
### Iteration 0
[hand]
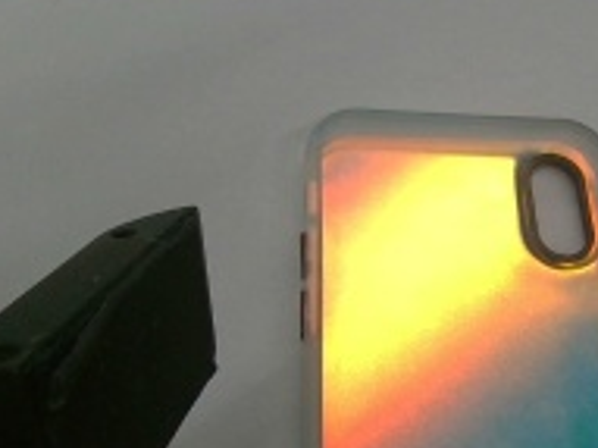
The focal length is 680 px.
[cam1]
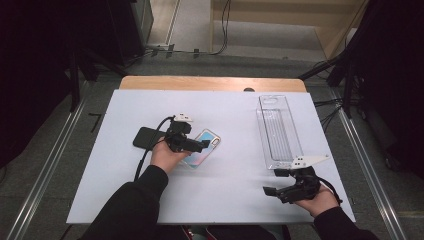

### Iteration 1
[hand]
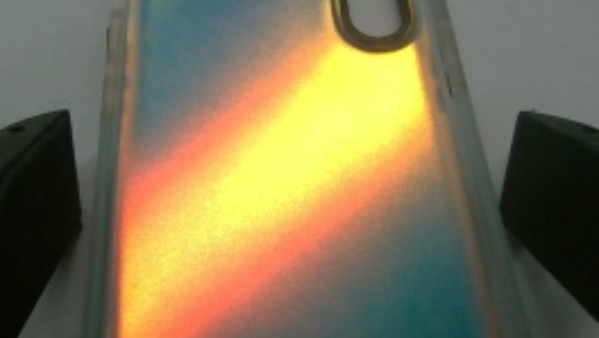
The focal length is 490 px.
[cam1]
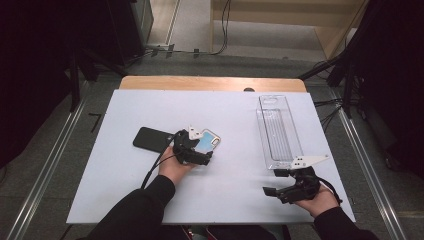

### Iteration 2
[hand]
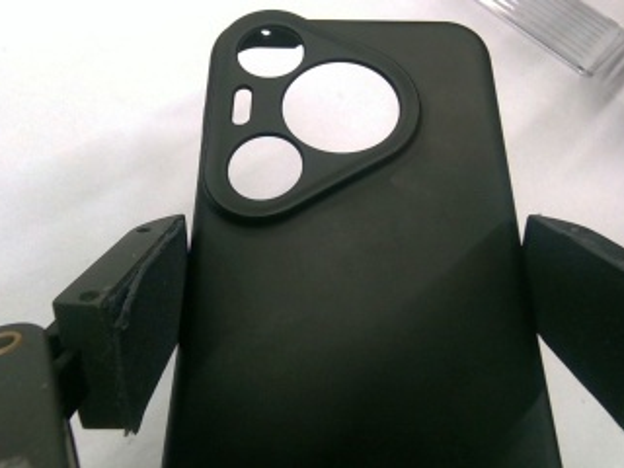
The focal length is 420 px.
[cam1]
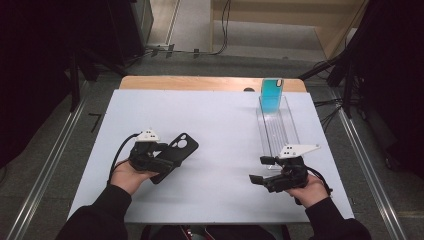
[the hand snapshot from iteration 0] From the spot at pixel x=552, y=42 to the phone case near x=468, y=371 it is 10.3 centimeters.
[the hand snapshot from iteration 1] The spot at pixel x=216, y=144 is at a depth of 10.4 centimeters.
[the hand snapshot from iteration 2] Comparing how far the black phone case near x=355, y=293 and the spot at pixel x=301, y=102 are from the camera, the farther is the spot at pixel x=301, y=102.
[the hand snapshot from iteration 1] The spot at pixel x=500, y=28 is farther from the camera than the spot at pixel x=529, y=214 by 3.5 centimeters.
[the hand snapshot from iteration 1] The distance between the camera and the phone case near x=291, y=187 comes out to 10.2 centimeters.
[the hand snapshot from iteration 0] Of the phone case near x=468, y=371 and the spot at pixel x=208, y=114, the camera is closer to the phone case near x=468, y=371.
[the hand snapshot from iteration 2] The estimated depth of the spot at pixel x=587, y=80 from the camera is 29.7 centimeters.
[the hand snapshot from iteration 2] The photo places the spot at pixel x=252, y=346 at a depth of 8.4 centimeters.
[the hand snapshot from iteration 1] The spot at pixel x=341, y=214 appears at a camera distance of 10.1 centimeters.
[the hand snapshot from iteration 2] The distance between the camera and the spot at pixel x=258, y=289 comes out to 8.8 centimeters.
